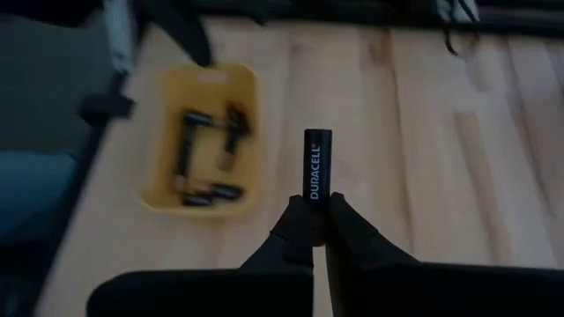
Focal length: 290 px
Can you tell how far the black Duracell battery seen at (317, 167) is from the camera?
Somewhere near 3.9 inches.
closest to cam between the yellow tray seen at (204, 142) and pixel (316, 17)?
The yellow tray seen at (204, 142) is closer to the camera.
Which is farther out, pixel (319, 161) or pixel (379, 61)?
Pixel (379, 61), it's more distant.
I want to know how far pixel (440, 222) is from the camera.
Roughly 10.9 inches from the viewpoint.
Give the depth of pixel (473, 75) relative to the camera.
13.8 inches from the camera.
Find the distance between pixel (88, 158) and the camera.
I'd estimate 12.0 inches.
